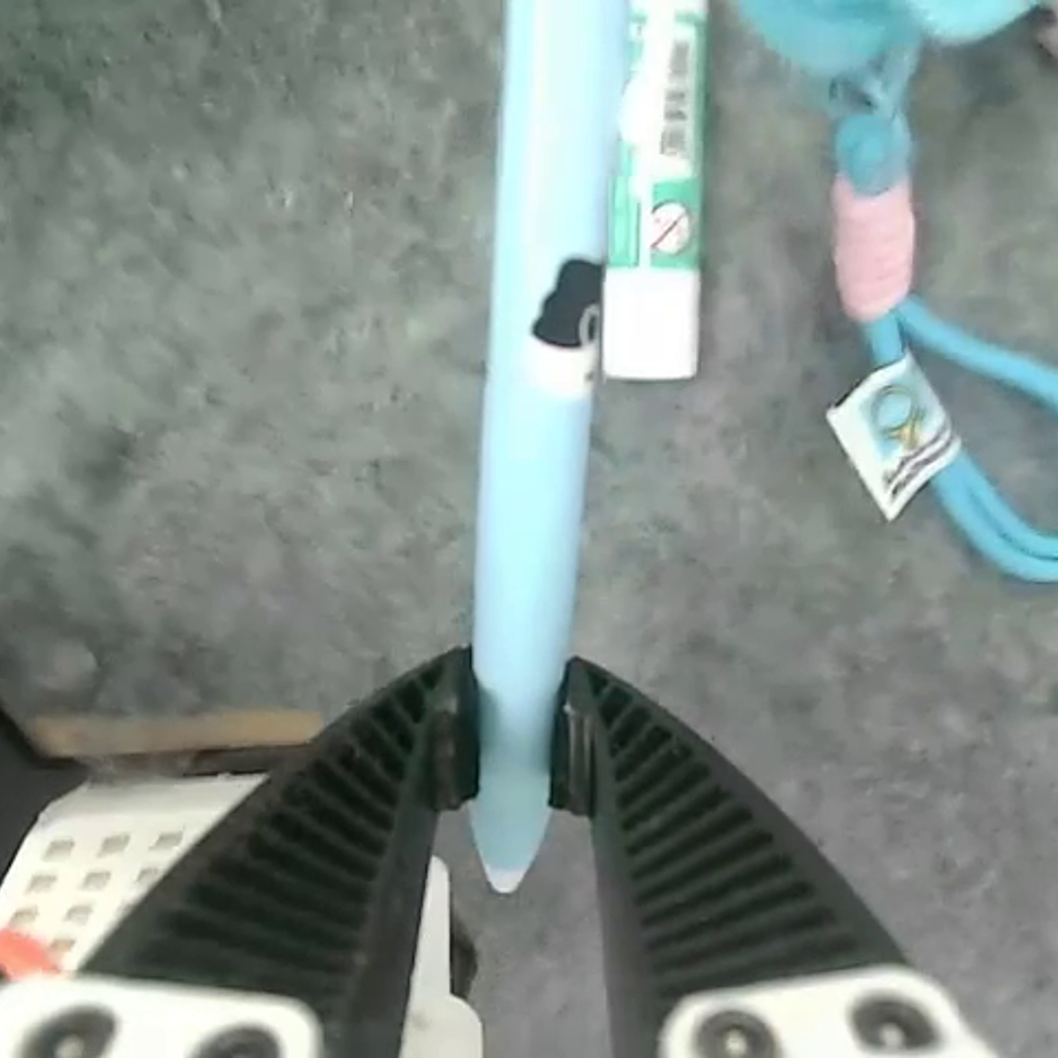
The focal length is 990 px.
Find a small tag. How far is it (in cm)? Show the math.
Pixel: (895, 430)
Opposite edges: (861, 380), (927, 482)
Size in pixels = sqrt((927 - 861)^2 + (482 - 380)^2) = 121 px
Real size ≈ 2.9 cm
Depth = focal length * real size / size in pixels = 990 * 2.9 / 121 = 23.7 cm
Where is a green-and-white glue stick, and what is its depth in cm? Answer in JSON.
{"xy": [660, 186], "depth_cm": 20.0}
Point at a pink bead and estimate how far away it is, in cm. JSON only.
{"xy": [869, 241], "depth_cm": 20.5}
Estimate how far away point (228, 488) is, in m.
0.21
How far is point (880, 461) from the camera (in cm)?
22.9
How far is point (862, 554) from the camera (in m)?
0.23
